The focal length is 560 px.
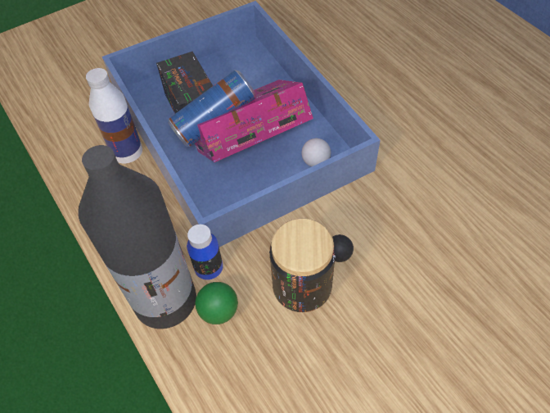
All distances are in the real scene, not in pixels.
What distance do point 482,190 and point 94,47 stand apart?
76.9cm

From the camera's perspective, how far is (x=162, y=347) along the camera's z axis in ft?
2.44

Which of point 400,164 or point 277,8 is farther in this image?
point 277,8

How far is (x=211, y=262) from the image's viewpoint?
0.76 metres

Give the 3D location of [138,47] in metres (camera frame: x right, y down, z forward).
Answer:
(-0.238, -0.276, 0.977)

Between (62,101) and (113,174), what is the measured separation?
554 millimetres

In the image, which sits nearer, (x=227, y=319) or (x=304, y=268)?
(x=304, y=268)

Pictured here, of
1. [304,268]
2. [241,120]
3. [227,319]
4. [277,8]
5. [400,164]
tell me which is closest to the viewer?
[304,268]

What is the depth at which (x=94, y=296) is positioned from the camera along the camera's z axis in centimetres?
177.7

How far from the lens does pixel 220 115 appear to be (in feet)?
2.76

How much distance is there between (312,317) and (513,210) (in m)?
0.36

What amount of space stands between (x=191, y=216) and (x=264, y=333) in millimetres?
195

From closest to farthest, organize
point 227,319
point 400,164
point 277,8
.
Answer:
point 227,319
point 400,164
point 277,8

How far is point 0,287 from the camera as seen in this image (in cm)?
180.9

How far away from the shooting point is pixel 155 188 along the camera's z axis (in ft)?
1.94

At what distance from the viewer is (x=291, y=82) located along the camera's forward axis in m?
0.89

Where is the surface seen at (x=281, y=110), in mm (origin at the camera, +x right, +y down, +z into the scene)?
(11, -150, 865)

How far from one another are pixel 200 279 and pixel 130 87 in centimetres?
42.4

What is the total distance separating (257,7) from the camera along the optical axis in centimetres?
102.7

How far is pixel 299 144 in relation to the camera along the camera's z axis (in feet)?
3.05

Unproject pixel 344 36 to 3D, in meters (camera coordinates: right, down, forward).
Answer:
(0.137, -0.333, 1.087)

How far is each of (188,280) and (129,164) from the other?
286 millimetres

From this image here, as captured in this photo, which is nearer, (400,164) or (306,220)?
(306,220)
